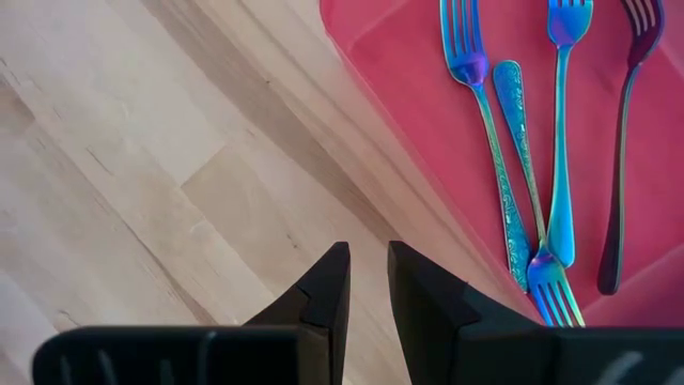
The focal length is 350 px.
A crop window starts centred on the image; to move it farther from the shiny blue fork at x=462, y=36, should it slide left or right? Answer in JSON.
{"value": "left"}
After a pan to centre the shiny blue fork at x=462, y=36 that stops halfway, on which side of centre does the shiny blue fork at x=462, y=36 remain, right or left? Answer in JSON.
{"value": "right"}
